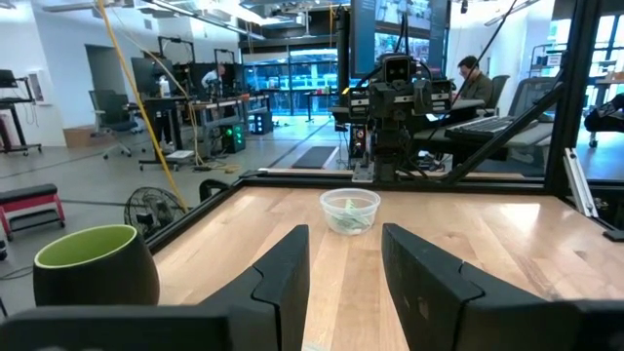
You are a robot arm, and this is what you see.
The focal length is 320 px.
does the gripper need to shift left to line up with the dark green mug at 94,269 yes
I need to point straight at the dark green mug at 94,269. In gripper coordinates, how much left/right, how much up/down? Shift 8.2in left and 4.6in down.
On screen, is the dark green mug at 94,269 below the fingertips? Yes.
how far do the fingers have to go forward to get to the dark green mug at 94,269 5.5in or so.
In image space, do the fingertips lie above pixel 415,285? Yes.
